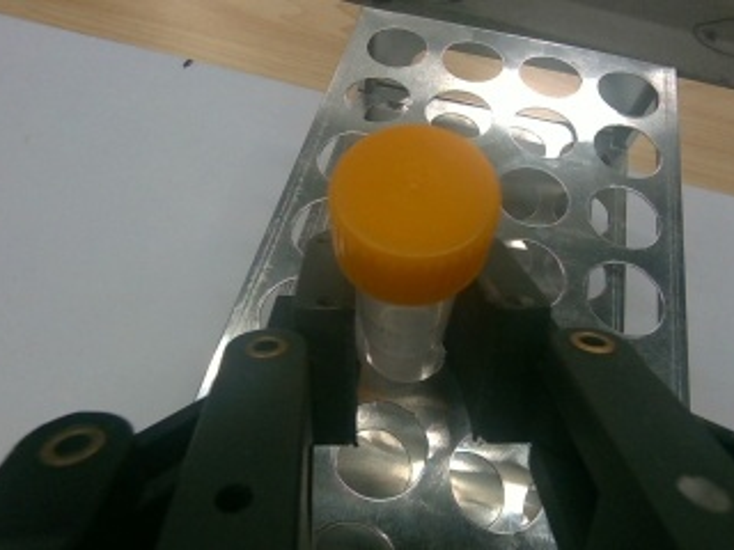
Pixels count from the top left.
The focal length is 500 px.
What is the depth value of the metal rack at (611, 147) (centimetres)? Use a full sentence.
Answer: The distance from the camera to the metal rack at (611, 147) is 13.9 cm.
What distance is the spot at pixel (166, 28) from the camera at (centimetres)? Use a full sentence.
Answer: The spot at pixel (166, 28) is at a depth of 29.6 cm.
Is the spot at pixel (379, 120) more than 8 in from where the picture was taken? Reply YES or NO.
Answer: NO
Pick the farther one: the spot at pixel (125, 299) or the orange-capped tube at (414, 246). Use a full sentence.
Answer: From the camera's viewpoint, the farther of the spot at pixel (125, 299) and the orange-capped tube at (414, 246) is the spot at pixel (125, 299).
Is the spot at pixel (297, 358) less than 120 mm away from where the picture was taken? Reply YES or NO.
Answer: YES
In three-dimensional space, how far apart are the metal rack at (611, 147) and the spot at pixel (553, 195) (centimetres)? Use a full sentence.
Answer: A string stretched from the metal rack at (611, 147) to the spot at pixel (553, 195) would measure 2.6 cm.
